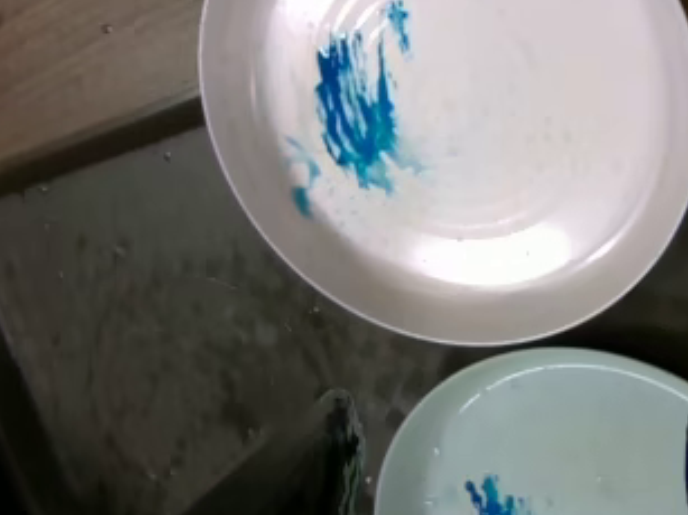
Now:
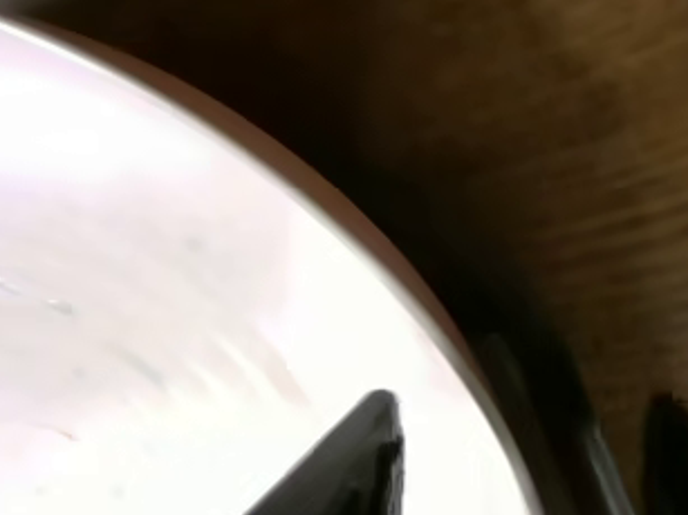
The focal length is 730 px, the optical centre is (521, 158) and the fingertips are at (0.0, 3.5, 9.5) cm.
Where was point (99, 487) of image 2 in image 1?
[474, 109]
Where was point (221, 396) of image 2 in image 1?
[546, 73]
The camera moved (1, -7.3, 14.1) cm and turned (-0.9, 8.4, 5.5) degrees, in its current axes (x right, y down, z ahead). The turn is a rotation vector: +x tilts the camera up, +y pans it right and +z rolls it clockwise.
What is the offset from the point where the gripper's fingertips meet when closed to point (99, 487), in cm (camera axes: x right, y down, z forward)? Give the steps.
In image 1: (474, 109)
Lens distortion: small
Without the rotation = (474, 109) rotated by (0.9, -8.4, -5.5) degrees = (360, 106)
Parallax in y = 106 - 487 = -381 px
Pixels from centre = 106 - 158 = -52 px
Depth = (focal length * move down - pixels from centre * move ahead) / parallax = (730 * (-7.3) - (-52) * 14.1) / (-381) = (-5329 - (-733.2)) / (-381) = -4595.8 / (-381) = 12.1 cm
Right of the camera = (x - centre x) * depth / focal length = (99 - 521) * 12.1 / 730 = -7.0 cm
Down from the camera = (y - centre y) * depth / focal length = (487 - 158) * 12.1 / 730 = 5.5 cm
From the fingertips = (right, down, depth) - fingertips = (-7.0, 5.5, 12.1) - (0.0, 3.5, 9.5) = (-7.0, 2.0, 2.6) cm
Would the fingertips close on that exact spot? no
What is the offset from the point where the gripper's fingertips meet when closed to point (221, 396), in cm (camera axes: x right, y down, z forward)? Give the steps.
In image 1: (546, 73)
Lens distortion: small
Without the rotation = (546, 73) rotated by (0.9, -8.4, -5.5) degrees = (430, 64)
Parallax in y = 64 - 396 = -332 px
Pixels from centre = 64 - 158 = -94 px
Depth = (focal length * move down - pixels from centre * move ahead) / parallax = (730 * (-7.3) - (-94) * 14.1) / (-332) = (-5329 - (-1325.4)) / (-332) = -4003.6 / (-332) = 12.1 cm
Right of the camera = (x - centre x) * depth / focal length = (221 - 521) * 12.1 / 730 = -5.0 cm
Down from the camera = (y - centre y) * depth / focal length = (396 - 158) * 12.1 / 730 = 3.9 cm
From the fingertips = (right, down, depth) - fingertips = (-5.0, 3.9, 12.1) - (0.0, 3.5, 9.5) = (-5.0, 0.4, 2.6) cm
Would the fingertips close on that exact spot? no
